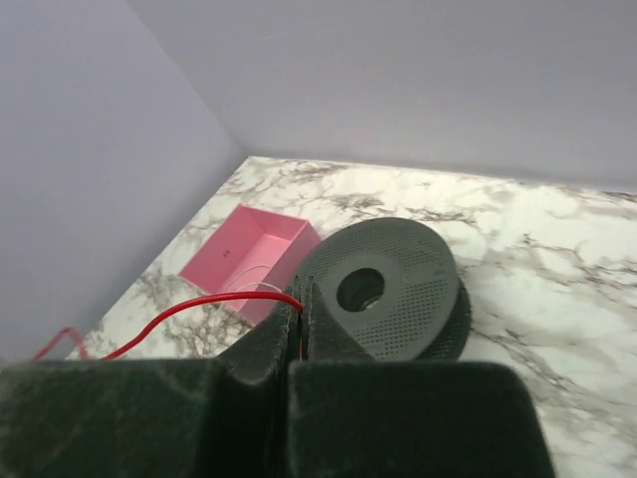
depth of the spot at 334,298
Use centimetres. 42.0 centimetres.
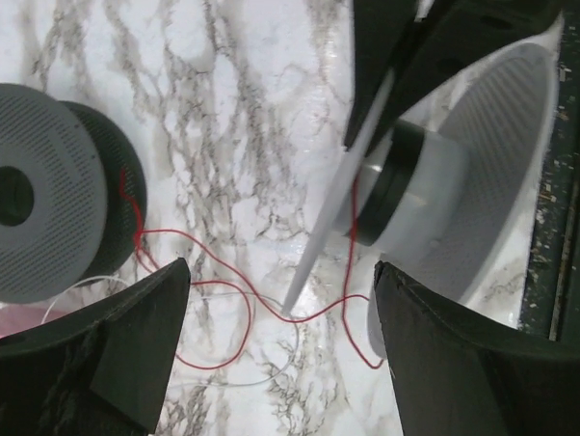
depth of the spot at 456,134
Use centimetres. 23.2 centimetres.
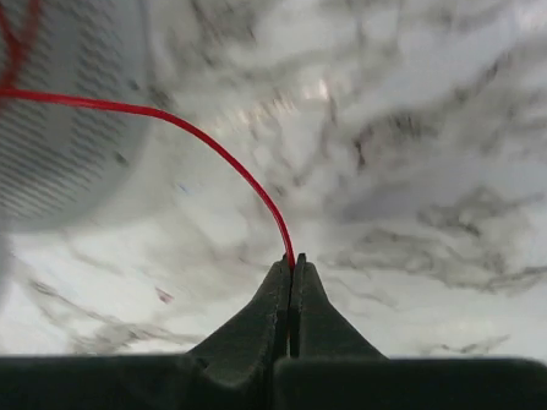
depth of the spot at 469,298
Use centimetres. 16.4 centimetres.
